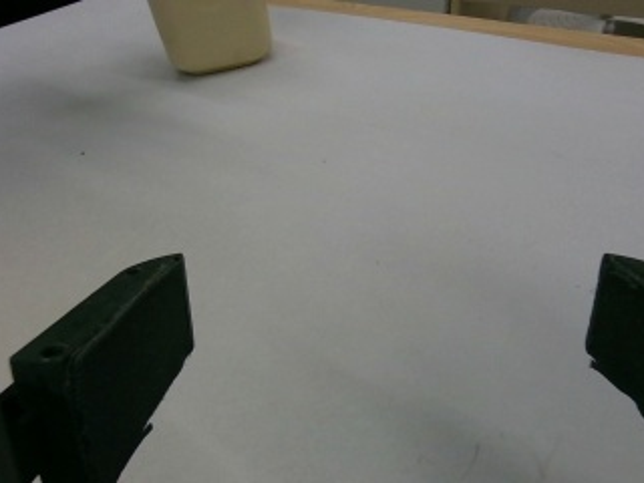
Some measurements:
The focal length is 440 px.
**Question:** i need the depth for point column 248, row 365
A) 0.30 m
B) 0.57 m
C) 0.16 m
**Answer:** C) 0.16 m

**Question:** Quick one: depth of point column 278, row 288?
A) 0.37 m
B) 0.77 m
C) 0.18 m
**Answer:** C) 0.18 m

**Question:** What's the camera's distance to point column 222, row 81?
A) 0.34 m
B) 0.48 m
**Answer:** A) 0.34 m

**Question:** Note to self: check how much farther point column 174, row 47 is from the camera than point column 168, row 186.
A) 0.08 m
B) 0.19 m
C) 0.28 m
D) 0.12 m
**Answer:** A) 0.08 m

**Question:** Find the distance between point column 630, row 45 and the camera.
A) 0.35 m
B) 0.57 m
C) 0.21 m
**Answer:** A) 0.35 m

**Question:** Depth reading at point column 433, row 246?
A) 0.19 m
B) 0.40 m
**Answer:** A) 0.19 m

